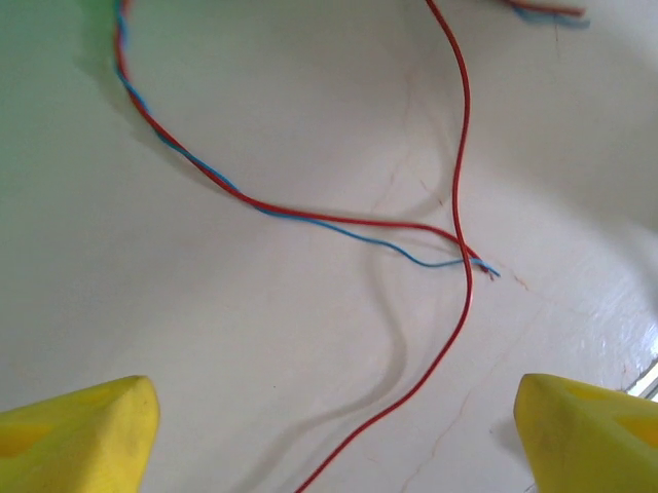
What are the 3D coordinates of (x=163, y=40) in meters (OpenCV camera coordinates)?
(-0.087, -0.108, 0.211)

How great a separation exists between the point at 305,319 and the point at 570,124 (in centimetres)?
21.0

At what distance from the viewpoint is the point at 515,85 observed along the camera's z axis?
25.0 cm

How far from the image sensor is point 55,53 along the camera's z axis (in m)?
0.202

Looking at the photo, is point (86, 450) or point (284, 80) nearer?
point (86, 450)

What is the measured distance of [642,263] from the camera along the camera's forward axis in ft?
0.906

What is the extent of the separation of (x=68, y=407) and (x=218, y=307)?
0.493 ft

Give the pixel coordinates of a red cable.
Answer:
(455, 205)

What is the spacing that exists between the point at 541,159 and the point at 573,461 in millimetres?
225

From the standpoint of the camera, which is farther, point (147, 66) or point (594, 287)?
point (594, 287)

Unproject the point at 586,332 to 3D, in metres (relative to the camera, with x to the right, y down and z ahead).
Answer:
(0.174, 0.059, 0.272)

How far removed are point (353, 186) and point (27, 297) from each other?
0.601 ft

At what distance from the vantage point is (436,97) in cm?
24.1

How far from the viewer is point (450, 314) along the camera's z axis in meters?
0.252

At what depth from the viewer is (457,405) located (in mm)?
257

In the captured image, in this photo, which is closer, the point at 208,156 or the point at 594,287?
the point at 208,156

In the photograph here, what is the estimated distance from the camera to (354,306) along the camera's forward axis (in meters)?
0.240

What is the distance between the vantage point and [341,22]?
0.747ft
